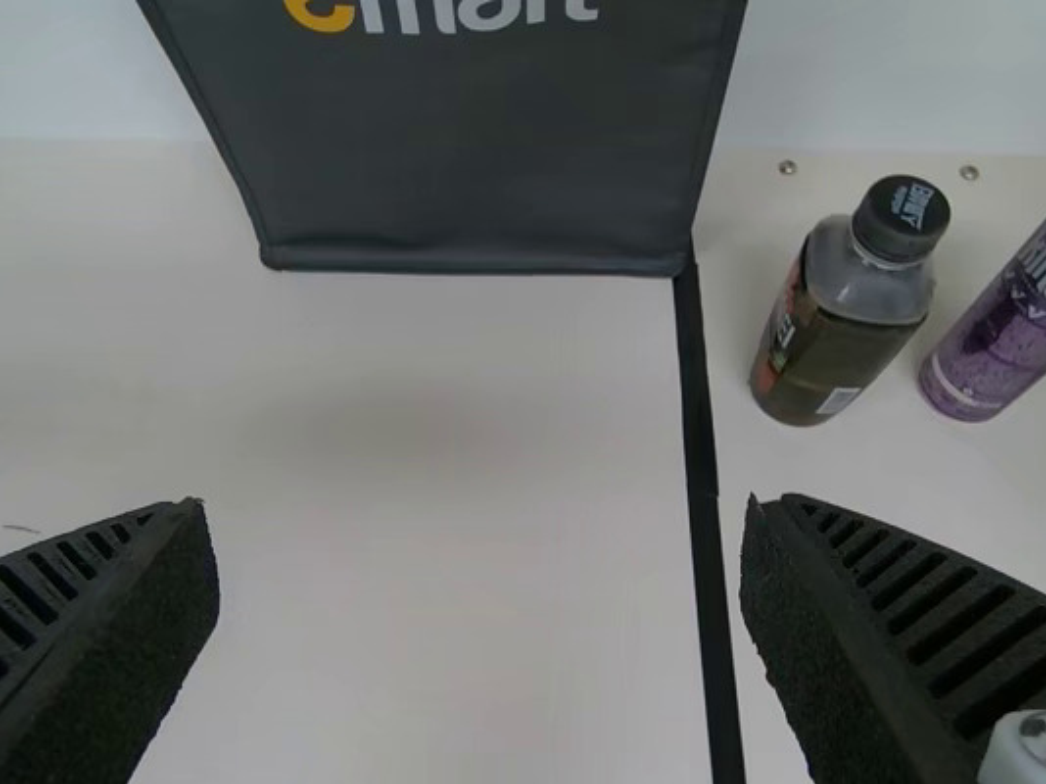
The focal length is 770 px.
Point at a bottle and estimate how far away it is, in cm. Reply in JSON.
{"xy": [856, 293], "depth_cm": 38.2}
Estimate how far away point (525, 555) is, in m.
0.456
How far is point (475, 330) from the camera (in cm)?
52.4
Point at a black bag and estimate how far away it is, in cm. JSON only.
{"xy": [396, 136], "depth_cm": 44.6}
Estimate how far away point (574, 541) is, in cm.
46.0
